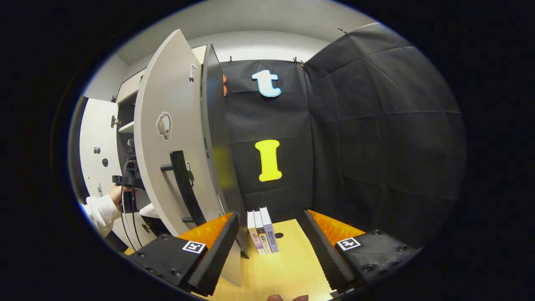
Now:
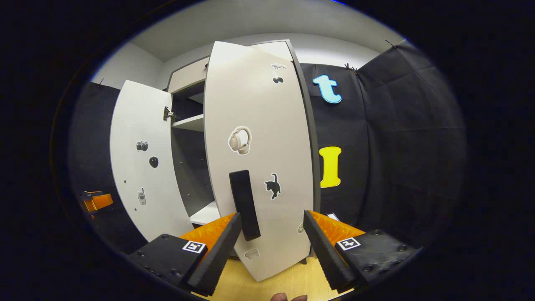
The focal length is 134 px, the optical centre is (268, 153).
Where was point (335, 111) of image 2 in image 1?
[274, 105]
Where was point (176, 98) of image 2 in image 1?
[121, 106]
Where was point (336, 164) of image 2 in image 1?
[275, 157]
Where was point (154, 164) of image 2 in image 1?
[105, 164]
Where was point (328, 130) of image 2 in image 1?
[265, 124]
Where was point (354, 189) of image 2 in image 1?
[299, 182]
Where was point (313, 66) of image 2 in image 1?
[256, 62]
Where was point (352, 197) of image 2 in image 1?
[299, 190]
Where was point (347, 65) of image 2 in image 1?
[295, 58]
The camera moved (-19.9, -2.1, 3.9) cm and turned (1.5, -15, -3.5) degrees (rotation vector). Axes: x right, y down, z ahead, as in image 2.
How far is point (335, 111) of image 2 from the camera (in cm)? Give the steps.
Same point in image 1: (274, 105)
Lens distortion: too large to triangulate
Depth by eye ~ 87.4 cm
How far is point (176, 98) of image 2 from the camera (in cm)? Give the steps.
Same point in image 1: (121, 106)
Lens distortion: too large to triangulate
Depth by eye ~ 43.0 cm
